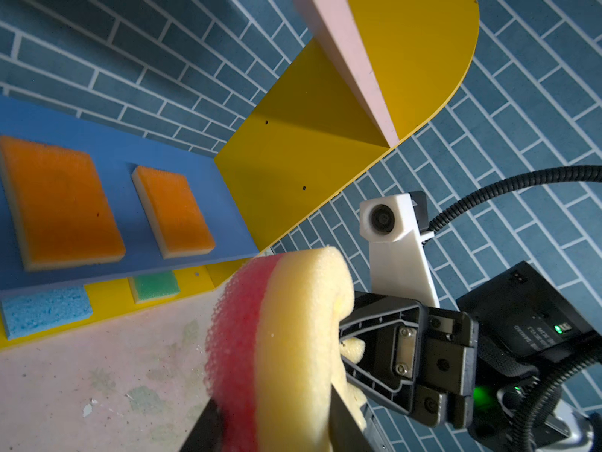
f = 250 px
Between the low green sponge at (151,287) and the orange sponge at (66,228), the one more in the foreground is the orange sponge.
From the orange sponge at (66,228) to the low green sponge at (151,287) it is 19.3 centimetres.
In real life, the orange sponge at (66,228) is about 11.9 centimetres long.
